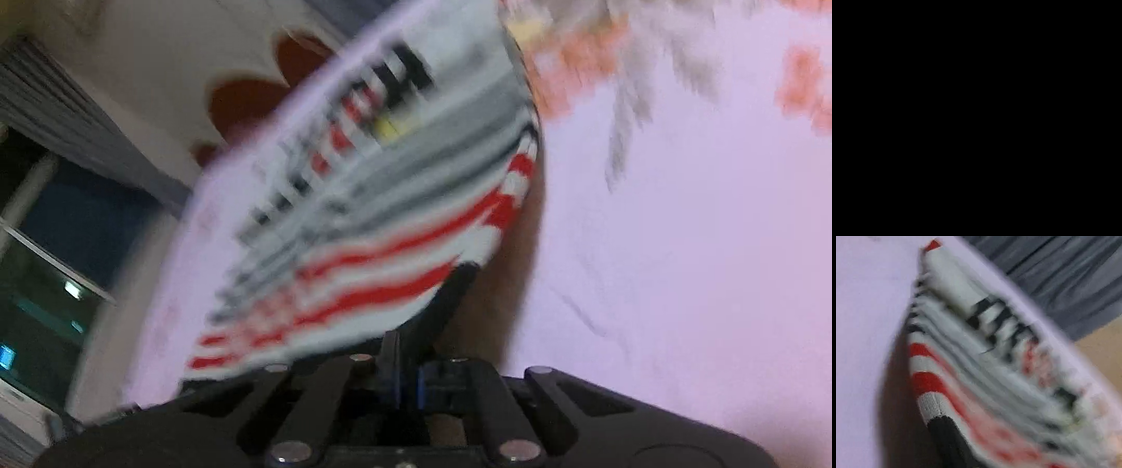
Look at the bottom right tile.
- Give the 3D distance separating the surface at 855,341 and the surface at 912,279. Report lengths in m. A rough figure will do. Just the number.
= 0.16
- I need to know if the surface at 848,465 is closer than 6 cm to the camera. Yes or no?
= no
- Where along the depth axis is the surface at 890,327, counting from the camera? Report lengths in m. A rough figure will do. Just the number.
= 0.23
